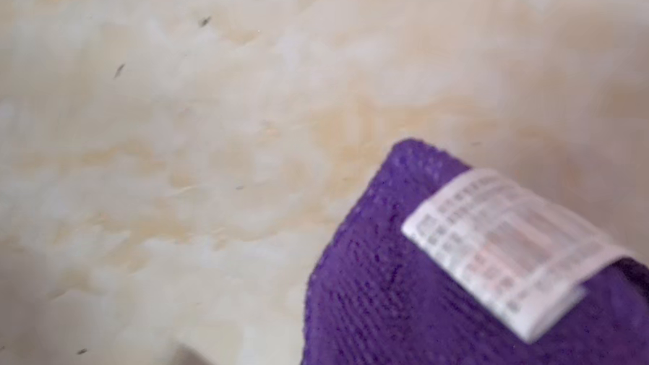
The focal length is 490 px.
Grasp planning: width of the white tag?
Roughly 0.7 inches

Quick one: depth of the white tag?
Roughly 2.8 inches

